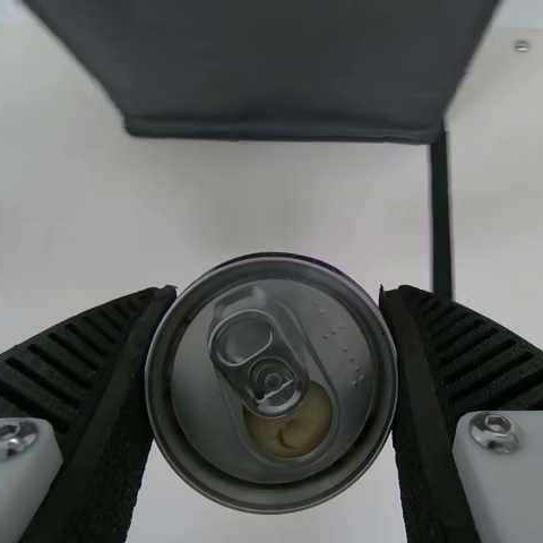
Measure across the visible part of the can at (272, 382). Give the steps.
Actual size ≈ 5.5 cm
Endpoints: (272, 253), (272, 513)
Size in the image = 513 - 253 = 260 px
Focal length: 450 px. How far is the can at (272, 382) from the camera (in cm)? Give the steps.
Depth = focal length · actual size / size in the image = 450 · 5.5 / 260 = 9.5 cm
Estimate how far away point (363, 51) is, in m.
0.305
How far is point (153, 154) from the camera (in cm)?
41.8
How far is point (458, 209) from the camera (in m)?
0.404
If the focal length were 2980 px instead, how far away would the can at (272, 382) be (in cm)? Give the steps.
Depth = focal length · actual size / size in the image = 2980 · 5.5 / 260 = 63.0 cm
